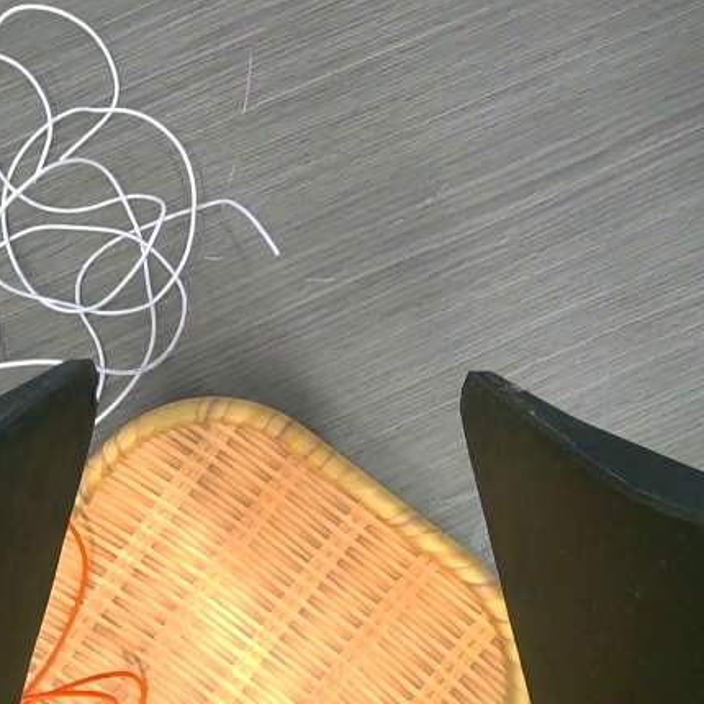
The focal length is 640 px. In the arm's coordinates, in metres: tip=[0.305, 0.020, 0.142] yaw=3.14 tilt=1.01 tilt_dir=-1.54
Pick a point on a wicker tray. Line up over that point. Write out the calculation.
Wicker tray: at (261, 573)
Spot straight below the gripper: (294, 393)
Offset right in the picture ~ -0.014 m
Offset up in the picture ~ -0.073 m
Picture right, in the arm's axes = (cos(yaw), sin(yaw)) = (cos(3.14), sin(3.14)) = (-1.000, 0.002)
Picture up, in the arm's axes = (-sin(yaw), cos(yaw)) = (-0.002, -1.000)
Move = offset right * picture right + offset up * picture up = -0.014 * (-1.000, 0.002) + (-0.073) * (-0.002, -1.000) = (0.014, 0.073) m
Target = tip + move = (0.305, 0.020) + (0.014, 0.073) = (0.319, 0.093) m
Length of the move = sqrt(0.014**2 + 0.073**2) = 0.074 m
Already lined up (within 0.02 m)? 0.074 >= 0.02, so no
